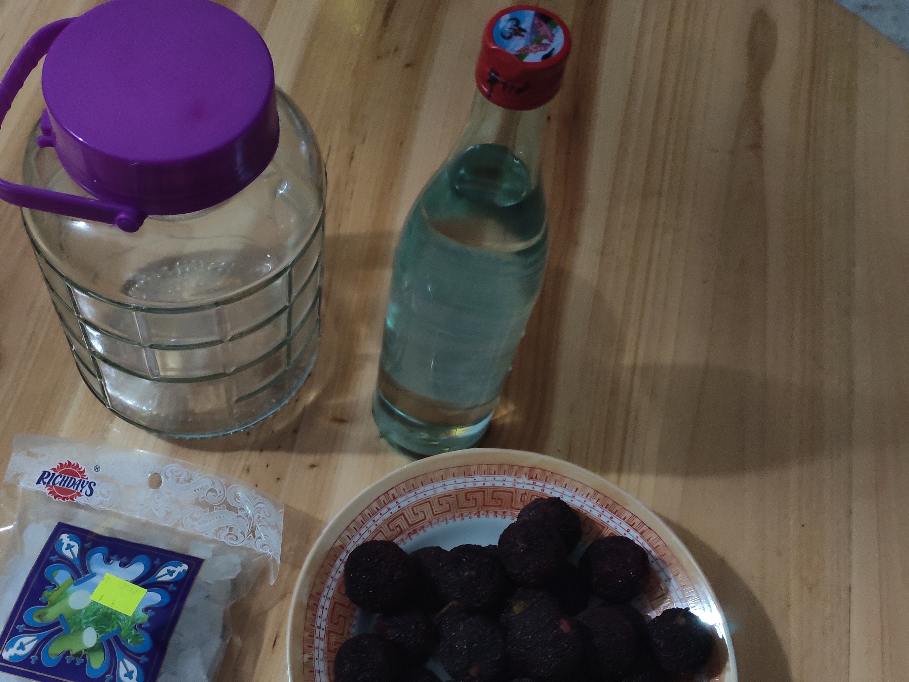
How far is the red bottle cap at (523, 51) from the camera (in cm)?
32.9
